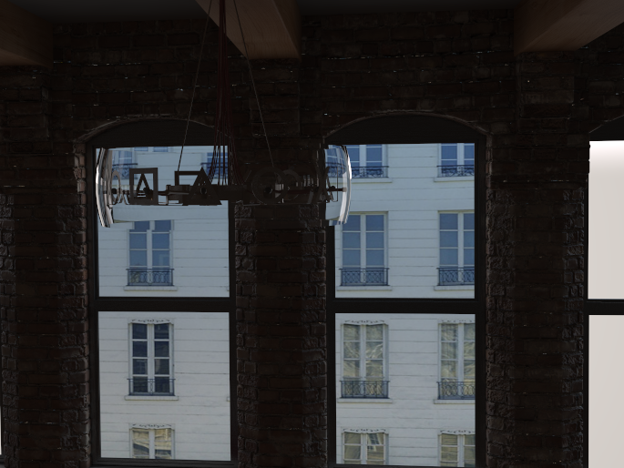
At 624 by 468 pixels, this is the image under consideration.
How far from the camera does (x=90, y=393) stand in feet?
16.3

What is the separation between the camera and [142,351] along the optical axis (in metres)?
4.95

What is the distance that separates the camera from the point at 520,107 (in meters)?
4.40

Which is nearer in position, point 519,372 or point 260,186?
point 260,186

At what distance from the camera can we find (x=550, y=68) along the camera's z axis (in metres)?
4.33

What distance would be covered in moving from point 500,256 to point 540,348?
1.84 ft

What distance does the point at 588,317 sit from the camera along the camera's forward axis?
15.7 feet

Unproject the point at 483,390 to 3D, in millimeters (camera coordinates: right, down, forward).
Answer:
(1005, 918, 4835)

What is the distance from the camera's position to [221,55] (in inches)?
99.4

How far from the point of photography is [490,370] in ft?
15.6

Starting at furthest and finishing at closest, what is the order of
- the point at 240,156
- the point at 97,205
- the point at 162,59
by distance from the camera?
the point at 162,59
the point at 97,205
the point at 240,156

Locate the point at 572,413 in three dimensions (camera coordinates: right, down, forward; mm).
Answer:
(1477, 1021, 4700)

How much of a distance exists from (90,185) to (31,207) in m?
0.37

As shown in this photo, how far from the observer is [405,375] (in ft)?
16.0

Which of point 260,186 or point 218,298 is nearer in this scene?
point 260,186

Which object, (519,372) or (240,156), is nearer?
(240,156)

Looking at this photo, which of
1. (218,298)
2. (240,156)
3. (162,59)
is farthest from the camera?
(218,298)

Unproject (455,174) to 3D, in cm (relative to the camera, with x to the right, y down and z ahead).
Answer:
(85, -35, 480)

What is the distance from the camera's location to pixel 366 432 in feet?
16.1

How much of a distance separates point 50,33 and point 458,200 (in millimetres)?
2587

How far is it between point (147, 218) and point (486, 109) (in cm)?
280

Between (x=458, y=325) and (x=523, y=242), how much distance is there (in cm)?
63

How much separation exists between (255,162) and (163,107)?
8.57 ft
